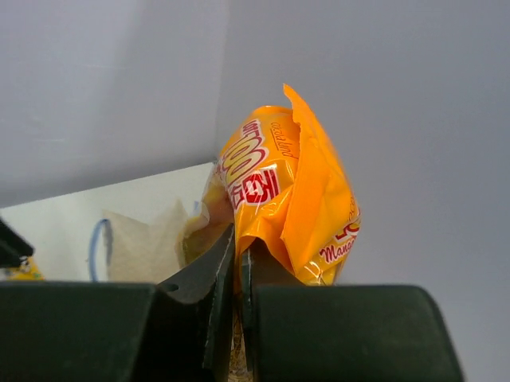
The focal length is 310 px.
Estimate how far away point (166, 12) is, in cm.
75.0
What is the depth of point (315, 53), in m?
0.660
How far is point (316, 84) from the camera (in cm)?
68.1
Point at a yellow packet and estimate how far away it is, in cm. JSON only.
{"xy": [279, 178], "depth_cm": 12.5}
